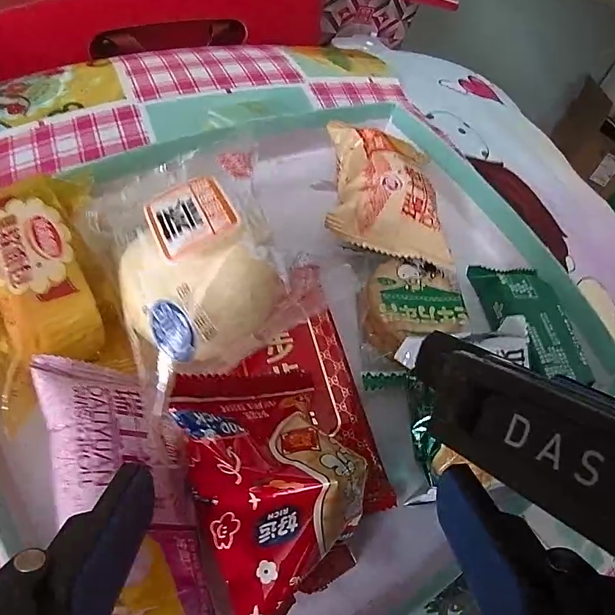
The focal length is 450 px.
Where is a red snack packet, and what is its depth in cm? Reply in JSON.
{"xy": [279, 488], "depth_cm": 11.8}
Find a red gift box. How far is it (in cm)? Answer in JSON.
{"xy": [96, 4], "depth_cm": 27.7}
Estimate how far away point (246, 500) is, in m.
0.12
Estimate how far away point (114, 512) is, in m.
0.09
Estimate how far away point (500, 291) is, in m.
0.22
